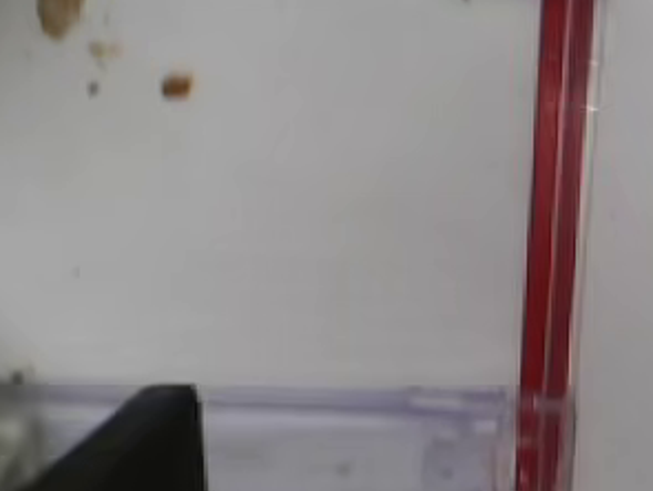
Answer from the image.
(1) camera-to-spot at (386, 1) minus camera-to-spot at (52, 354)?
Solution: Approx. -42 mm.
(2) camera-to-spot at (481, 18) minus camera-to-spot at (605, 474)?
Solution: Approx. -37 mm.
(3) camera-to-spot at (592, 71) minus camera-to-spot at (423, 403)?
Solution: Approx. -34 mm.
